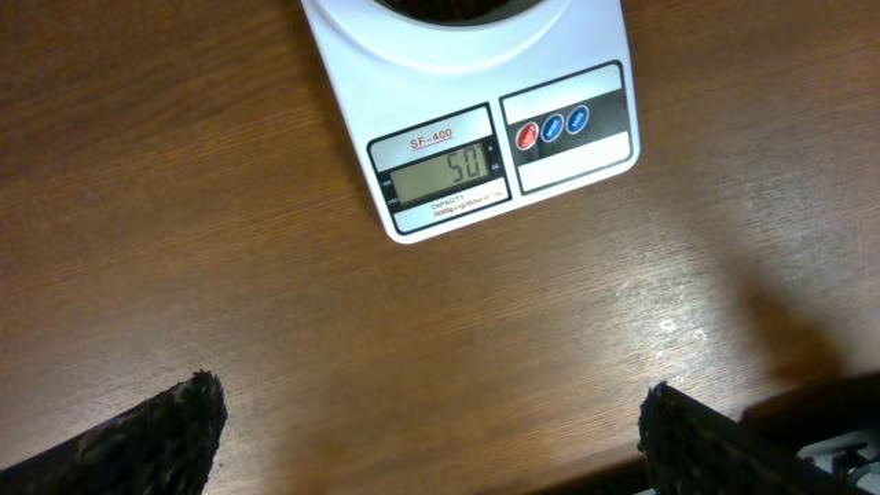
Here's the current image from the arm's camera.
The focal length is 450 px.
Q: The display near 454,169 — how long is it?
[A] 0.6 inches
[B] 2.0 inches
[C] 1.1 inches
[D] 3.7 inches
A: B
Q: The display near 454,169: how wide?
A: 0.7 inches
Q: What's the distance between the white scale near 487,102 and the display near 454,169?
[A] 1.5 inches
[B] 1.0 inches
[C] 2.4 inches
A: A
